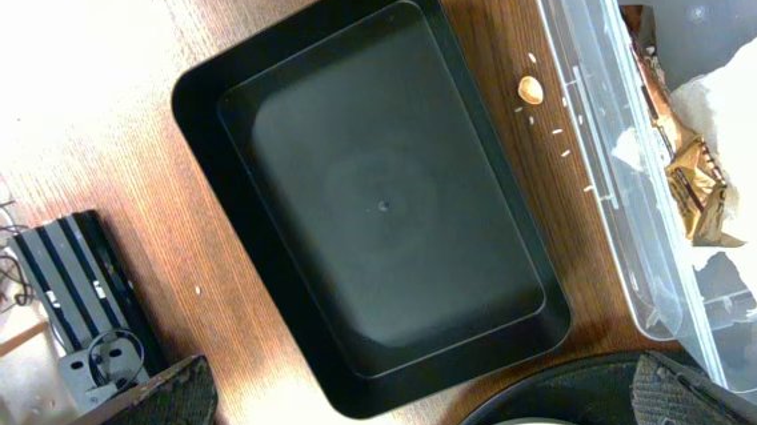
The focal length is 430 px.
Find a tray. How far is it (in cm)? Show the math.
Pixel: (333, 117)
Endpoints: (289, 17), (447, 386)
Apparent size = √((447 - 289)² + (386 - 17)²) = 401 px
Physical size ≈ 27.4 cm
Depth = focal length · physical size / apparent size = 430 · 27.4 / 401 = 29.4 cm
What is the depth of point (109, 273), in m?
0.34
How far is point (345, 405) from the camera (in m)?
0.33
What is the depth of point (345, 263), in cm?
33.6
